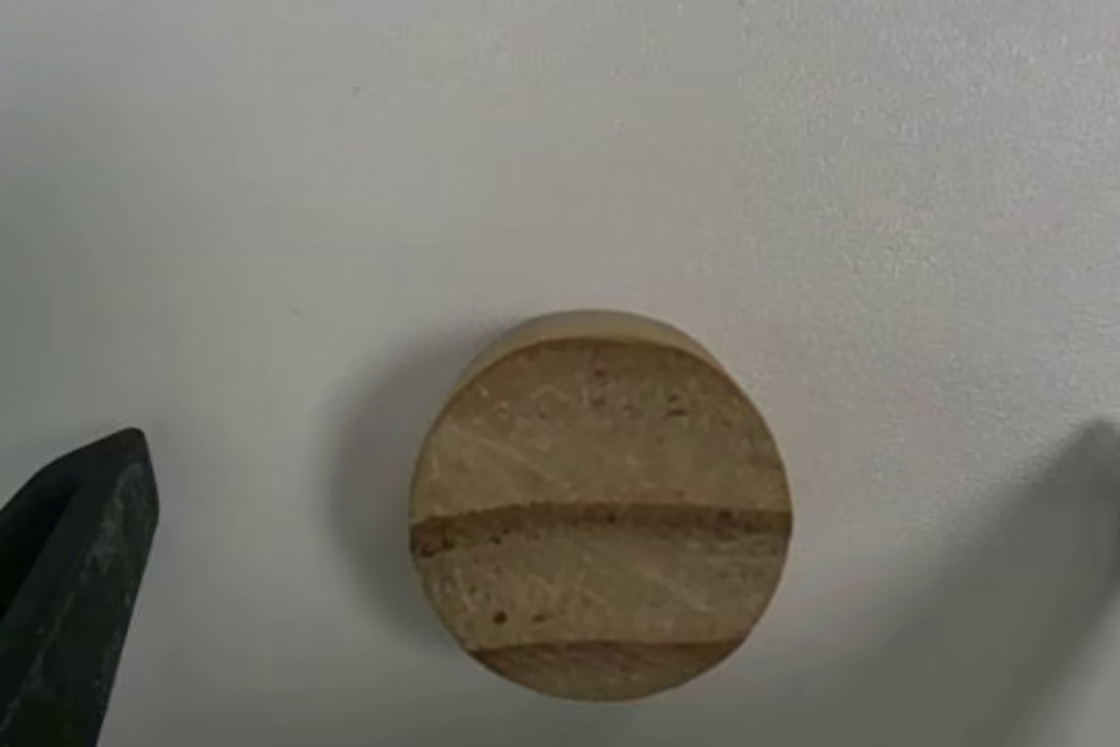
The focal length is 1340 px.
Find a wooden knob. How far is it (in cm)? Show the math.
Pixel: (599, 481)
Opposite edges: (516, 682), (688, 337)
Size in pixels = sqrt((688 - 516)**2 + (682 - 337)**2) = 385 px
Actual size ~ 3.3 cm
Depth = focal length * actual size / size in pixels = 1340 * 3.3 / 385 = 11.5 cm
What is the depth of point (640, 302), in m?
0.129
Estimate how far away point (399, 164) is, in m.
0.126
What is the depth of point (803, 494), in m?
0.133
